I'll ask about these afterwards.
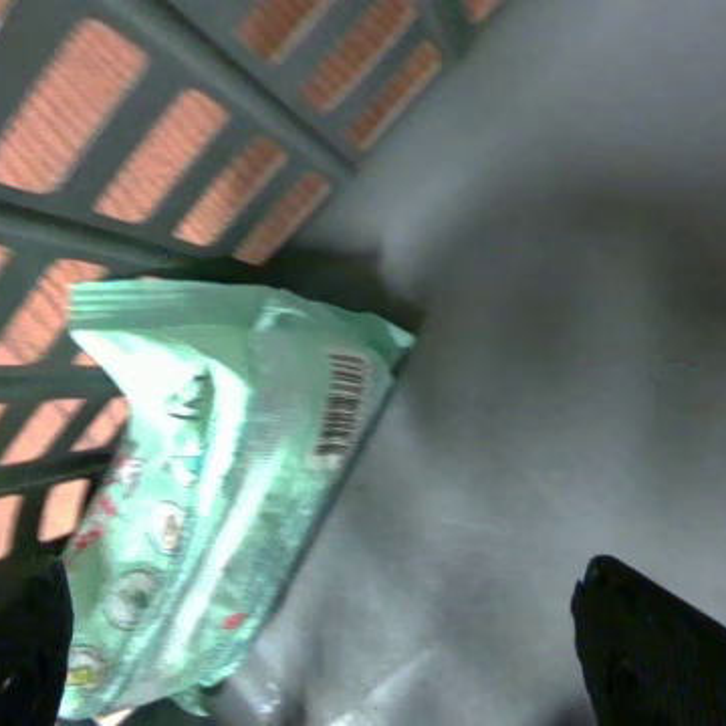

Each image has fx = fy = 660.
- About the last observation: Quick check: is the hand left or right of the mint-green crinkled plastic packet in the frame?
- Right.
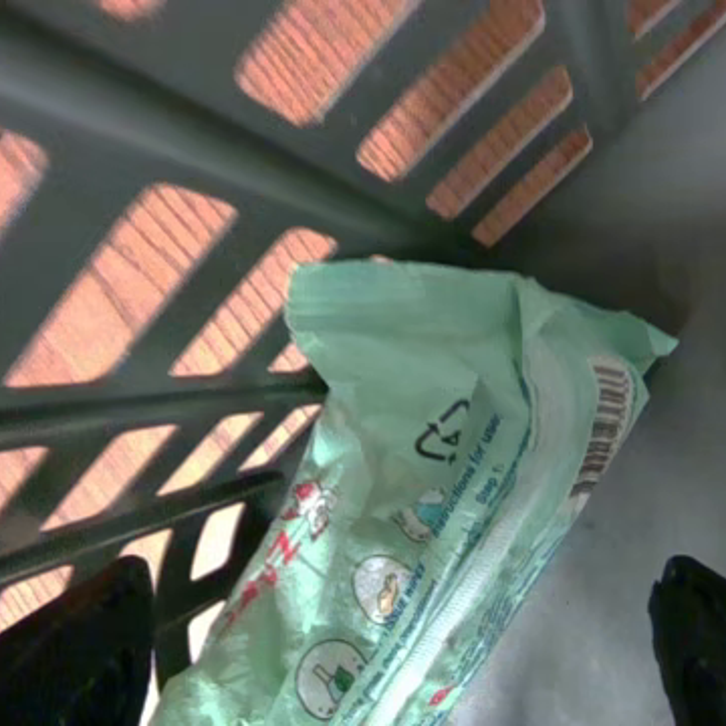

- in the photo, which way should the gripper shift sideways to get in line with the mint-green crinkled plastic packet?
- Right.
